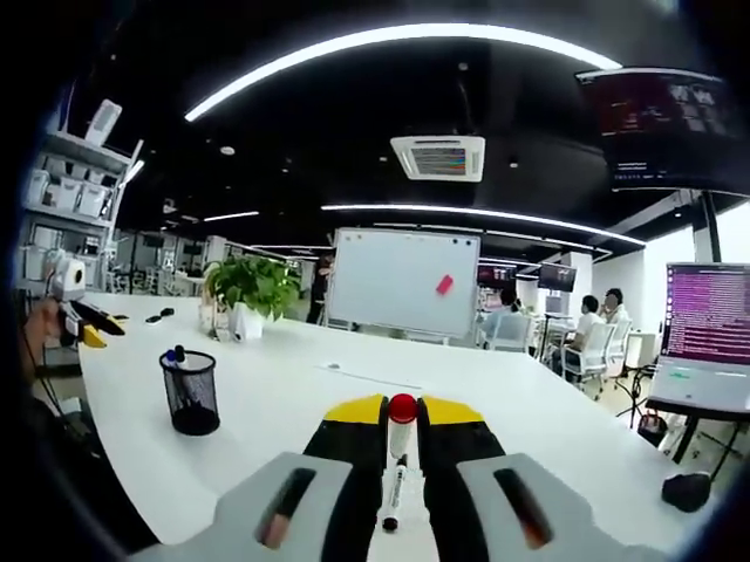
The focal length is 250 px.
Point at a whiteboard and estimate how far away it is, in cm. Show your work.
Position in the image: (389, 272)
Opposite edges: (333, 272), (476, 288)
Span in the image = √((476 - 333)² + (288 - 272)²) = 144 px
True span ≈ 90.1 cm
Depth = focal length × true span / span in the image = 250 × 90.1 / 144 = 156.4 cm
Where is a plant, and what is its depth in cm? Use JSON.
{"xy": [256, 281], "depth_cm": 72.7}
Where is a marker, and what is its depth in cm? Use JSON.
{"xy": [402, 477], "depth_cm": 22.1}
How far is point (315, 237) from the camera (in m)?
4.990
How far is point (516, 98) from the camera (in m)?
1.510
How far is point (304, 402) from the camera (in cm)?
40.9
